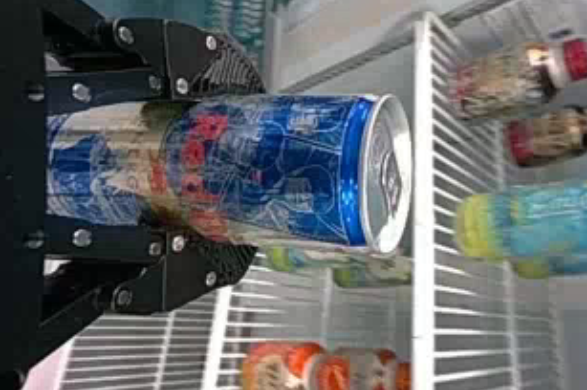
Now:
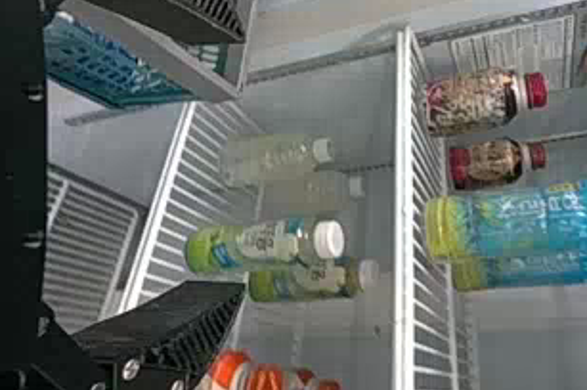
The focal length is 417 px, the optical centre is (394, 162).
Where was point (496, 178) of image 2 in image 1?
[560, 153]
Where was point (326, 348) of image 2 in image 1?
hidden
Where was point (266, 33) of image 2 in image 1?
[301, 44]
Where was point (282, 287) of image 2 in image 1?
[360, 276]
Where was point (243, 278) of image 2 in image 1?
[327, 268]
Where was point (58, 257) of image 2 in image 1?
hidden
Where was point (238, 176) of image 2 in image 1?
hidden
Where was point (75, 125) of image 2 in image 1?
hidden
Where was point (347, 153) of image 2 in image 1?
hidden
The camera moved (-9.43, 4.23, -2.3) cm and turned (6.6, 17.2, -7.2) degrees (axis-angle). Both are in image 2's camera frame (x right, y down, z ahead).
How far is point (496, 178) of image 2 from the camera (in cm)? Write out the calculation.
Same point in image 1: (560, 153)
Lens distortion: small
With the camera's turn undone = (560, 153) rotated by (-6.6, -17.2, 7.2) degrees = (425, 212)
Disparity in x = 425 − 496 = -71 px
Pixels from centre = 425 − 394 = 31 px
Depth = (focal length × move right − pixels from centre × move ahead) ÷ disparity = (417 × (-9.43) − 31 × (-2.3)) ÷ (-71) = (-3932.31 − (-71.3)) ÷ (-71) = -3861.01 ÷ (-71) = 54.4 cm
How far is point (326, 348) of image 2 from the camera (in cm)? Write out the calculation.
Same point in image 1: hidden, so can't triangulate
Estimated depth ≈ 65.3 cm
